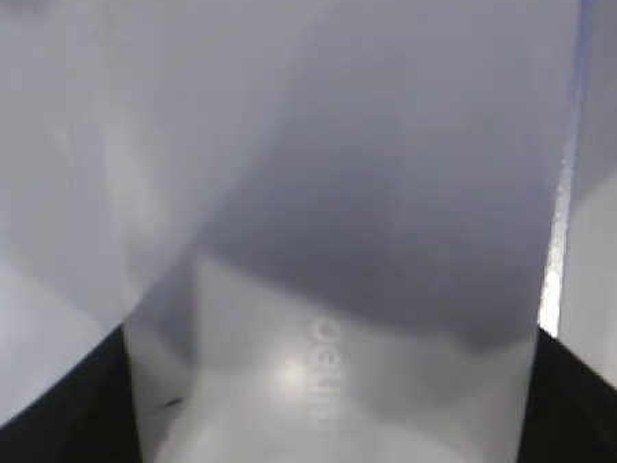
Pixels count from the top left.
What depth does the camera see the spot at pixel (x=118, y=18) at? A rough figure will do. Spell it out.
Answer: Nine centimetres.
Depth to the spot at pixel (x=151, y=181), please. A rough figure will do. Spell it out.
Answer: Nine centimetres.
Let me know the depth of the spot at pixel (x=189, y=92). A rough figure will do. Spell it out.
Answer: Nine centimetres.
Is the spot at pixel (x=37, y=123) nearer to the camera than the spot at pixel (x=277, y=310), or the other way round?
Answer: The spot at pixel (x=277, y=310).
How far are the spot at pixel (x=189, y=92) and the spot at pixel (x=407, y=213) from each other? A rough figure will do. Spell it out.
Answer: Three centimetres.
